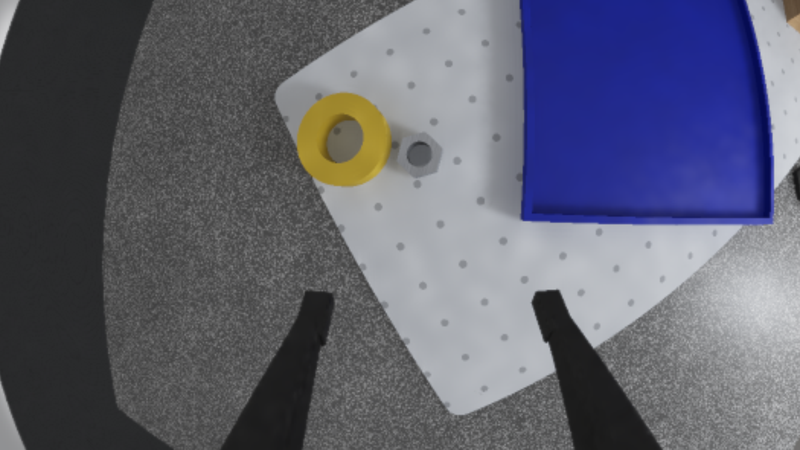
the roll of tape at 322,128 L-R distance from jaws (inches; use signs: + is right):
-3
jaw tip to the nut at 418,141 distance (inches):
5
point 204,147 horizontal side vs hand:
left
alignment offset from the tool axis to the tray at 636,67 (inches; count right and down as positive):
+6, -3
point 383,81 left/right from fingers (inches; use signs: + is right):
-1
